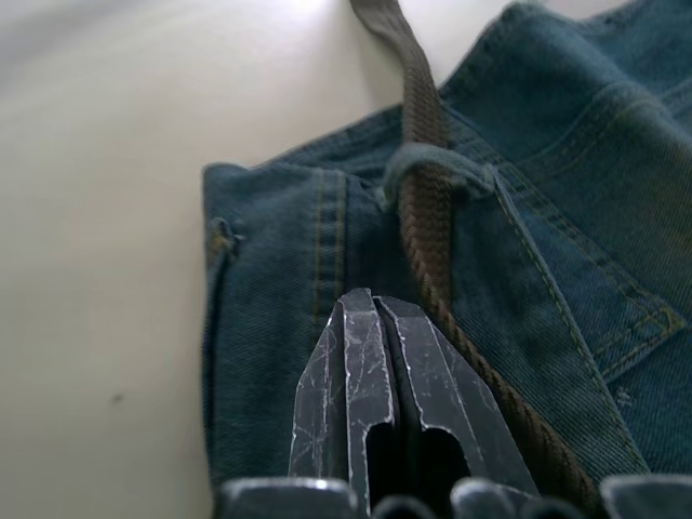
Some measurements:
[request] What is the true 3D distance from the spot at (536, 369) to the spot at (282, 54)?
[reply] 23.6 cm
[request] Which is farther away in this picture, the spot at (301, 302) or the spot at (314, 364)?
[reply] The spot at (301, 302)
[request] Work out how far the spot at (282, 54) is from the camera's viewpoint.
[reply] 26.2 cm
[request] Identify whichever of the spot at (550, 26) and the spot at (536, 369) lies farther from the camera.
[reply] The spot at (550, 26)
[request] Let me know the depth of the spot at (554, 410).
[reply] 10.1 cm
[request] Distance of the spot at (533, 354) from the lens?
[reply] 11.0 cm
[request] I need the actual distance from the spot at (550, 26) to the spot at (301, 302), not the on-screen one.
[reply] 15.8 cm
